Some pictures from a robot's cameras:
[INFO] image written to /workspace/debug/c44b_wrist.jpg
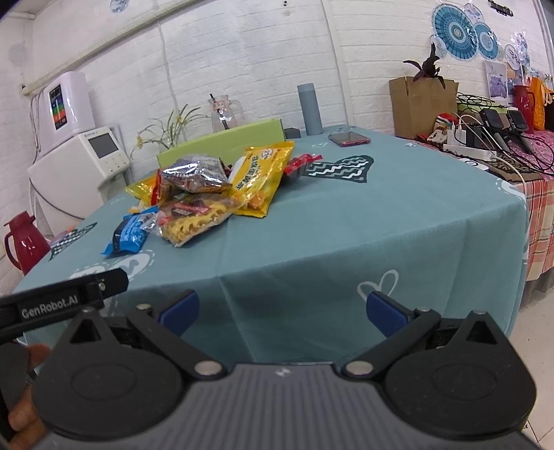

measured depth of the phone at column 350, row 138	61.3 cm
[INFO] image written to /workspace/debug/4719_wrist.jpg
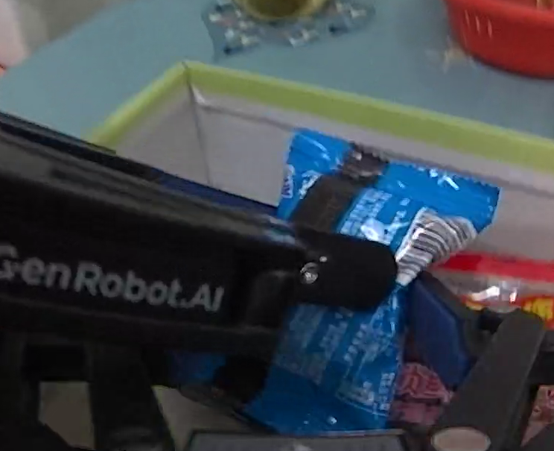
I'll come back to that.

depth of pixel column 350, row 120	20.9 cm
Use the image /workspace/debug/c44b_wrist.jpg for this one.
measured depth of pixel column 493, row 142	57.5 cm
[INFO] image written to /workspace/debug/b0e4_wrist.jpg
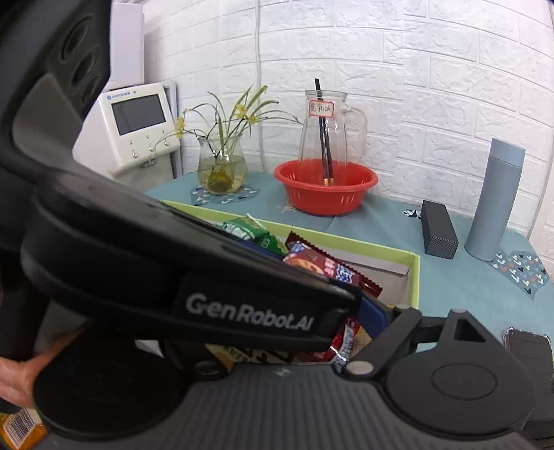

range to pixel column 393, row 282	20.1 cm
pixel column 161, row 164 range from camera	70.9 cm
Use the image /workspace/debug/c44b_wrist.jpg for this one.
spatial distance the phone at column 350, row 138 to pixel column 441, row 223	45.6 cm
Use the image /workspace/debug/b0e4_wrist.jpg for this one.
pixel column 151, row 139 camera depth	61.7 cm
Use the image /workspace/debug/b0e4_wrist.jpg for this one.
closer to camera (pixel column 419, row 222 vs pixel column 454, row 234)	pixel column 454, row 234
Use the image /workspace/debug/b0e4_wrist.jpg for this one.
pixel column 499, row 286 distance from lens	25.9 cm
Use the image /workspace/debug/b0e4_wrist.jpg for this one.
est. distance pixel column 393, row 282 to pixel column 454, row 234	21.3 cm
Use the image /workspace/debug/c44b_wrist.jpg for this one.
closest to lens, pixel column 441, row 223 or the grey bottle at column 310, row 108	pixel column 441, row 223
